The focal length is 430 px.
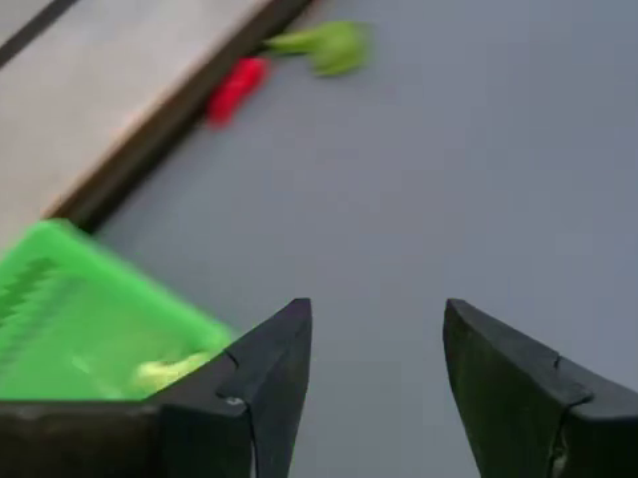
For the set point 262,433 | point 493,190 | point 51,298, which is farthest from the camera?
point 493,190

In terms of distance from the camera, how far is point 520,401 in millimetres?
67

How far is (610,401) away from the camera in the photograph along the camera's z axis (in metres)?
0.056

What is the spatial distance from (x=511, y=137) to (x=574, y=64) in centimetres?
7.7

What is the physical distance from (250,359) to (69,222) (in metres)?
0.231

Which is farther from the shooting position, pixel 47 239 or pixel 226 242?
pixel 226 242

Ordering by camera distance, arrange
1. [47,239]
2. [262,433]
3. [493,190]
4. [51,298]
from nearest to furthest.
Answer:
[262,433], [47,239], [51,298], [493,190]

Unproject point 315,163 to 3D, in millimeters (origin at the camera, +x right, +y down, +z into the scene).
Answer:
(-2, -48, 276)

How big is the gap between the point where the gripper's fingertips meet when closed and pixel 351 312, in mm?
138

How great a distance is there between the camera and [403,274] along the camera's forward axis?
250 mm

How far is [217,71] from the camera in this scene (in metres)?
0.283

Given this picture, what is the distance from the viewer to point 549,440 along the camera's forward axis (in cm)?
5.9

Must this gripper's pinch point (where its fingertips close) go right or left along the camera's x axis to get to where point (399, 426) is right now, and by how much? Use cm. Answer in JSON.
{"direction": "right", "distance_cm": 2.7}

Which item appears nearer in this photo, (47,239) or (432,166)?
(47,239)

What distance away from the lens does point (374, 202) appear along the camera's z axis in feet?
0.869

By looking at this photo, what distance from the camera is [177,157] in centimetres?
28.2

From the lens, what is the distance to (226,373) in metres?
0.066

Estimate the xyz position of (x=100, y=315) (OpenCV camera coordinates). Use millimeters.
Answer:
(-121, 43, 245)

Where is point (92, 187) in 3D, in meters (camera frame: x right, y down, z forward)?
(-0.134, -0.030, 0.262)

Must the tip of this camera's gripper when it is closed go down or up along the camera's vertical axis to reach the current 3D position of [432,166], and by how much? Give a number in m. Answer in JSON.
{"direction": "up", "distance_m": 0.066}

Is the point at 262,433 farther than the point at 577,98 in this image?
No

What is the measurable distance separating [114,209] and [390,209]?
170 mm

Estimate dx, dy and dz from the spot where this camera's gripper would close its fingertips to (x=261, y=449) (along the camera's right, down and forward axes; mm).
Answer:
(-24, 10, -47)

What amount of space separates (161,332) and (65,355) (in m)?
0.052

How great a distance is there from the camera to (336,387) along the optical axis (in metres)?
0.233

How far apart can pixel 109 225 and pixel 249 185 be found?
89 millimetres

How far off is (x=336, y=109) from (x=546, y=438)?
25.6 centimetres
